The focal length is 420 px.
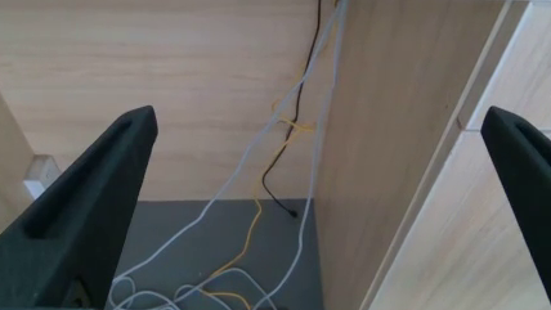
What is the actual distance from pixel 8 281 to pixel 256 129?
0.981m

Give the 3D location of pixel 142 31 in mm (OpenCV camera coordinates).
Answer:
(-260, -242, 834)

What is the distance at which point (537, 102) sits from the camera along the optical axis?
401 mm

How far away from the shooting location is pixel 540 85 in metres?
0.381

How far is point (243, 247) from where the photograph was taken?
1184 mm

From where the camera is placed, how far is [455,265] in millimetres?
606

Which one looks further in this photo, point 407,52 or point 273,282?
point 273,282

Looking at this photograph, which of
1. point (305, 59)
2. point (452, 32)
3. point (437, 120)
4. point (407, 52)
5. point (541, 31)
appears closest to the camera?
point (541, 31)

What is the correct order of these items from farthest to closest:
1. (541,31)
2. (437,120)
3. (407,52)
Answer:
(407,52), (437,120), (541,31)

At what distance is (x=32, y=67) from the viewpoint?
898mm

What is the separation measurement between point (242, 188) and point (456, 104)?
888 mm

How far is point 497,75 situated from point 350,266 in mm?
548

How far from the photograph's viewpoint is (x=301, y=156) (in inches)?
44.41

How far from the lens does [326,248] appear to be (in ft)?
3.515

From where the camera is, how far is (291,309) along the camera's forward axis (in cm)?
111.2

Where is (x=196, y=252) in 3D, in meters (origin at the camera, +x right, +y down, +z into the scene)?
(-0.213, 0.264, 1.174)

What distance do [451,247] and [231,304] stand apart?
2.264 feet

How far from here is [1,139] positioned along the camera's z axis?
3.136 ft

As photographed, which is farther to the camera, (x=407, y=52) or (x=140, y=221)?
(x=140, y=221)

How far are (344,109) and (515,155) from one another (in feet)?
2.416

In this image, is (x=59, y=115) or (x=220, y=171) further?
(x=220, y=171)

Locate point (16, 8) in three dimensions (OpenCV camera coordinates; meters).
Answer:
(-0.481, -0.273, 0.794)

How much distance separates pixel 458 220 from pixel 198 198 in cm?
87.8
